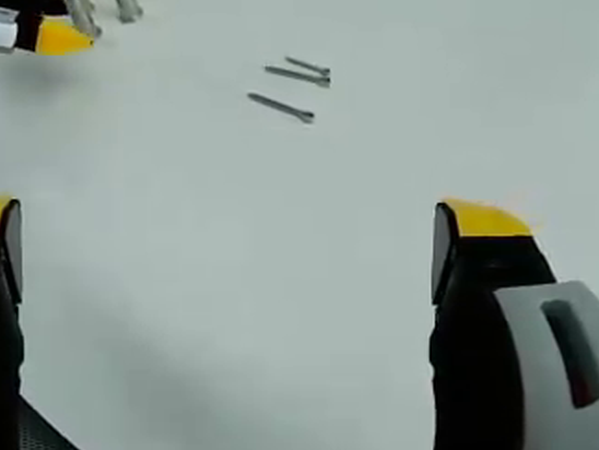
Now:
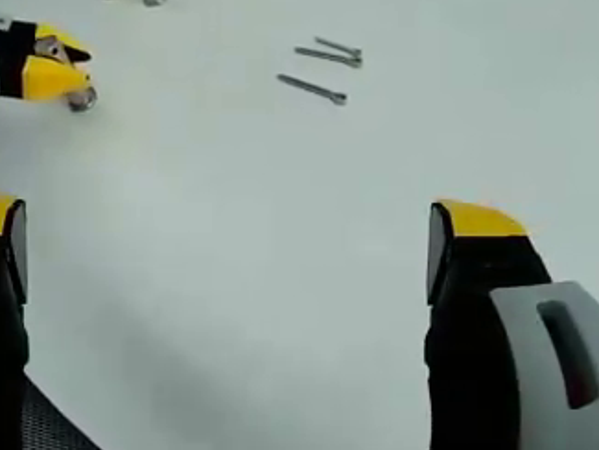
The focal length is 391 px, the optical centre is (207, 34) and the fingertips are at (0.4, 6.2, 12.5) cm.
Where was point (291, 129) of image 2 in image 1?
[260, 146]
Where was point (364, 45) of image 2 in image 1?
[332, 64]
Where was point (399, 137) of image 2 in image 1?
[366, 155]
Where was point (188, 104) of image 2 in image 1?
[162, 120]
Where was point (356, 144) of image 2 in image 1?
[326, 163]
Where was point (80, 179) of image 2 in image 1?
[62, 190]
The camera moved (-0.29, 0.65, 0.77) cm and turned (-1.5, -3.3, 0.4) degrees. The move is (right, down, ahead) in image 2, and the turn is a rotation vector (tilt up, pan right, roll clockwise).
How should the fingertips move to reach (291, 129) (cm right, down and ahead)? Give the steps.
Same point in image 1: (260, 146)
Lens distortion: small
Without the rotation = (260, 146) rotated by (1.5, 3.3, -0.4) degrees = (283, 136)
Shift in x = 283 - 291 = -8 px, too small to triangulate
Estimated depth: about 24.0 cm
Right of the camera: about 5.4 cm
Down from the camera: about 6.0 cm
From the fingertips = (right, down, depth) - fingertips = (5.4, 6.0, 24.0) - (0.4, 6.2, 12.5) = (5.0, -0.2, 11.5) cm
Would closing now pinch that exact spot? no
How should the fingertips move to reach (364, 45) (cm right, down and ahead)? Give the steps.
Same point in image 1: (332, 64)
Lens distortion: small
Without the rotation = (332, 64) rotated by (1.5, 3.3, -0.4) degrees = (357, 53)
Shift in y = 53 - 45 = 8 px, too small to triangulate
Estimated depth: about 28.0 cm
Right of the camera: about 11.9 cm
Down from the camera: about 0.8 cm
From the fingertips = (right, down, depth) - fingertips = (11.9, 0.8, 28.0) - (0.4, 6.2, 12.5) = (11.5, -5.4, 15.5) cm
Would closing now pinch that exact spot? no
